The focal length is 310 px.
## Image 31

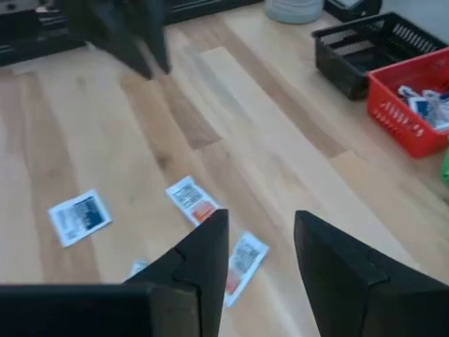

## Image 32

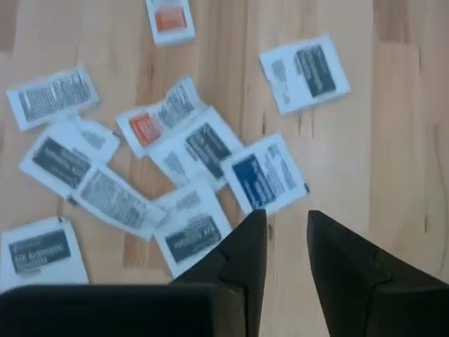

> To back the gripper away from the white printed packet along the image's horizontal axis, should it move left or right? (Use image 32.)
left
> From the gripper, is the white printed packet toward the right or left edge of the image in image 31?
left
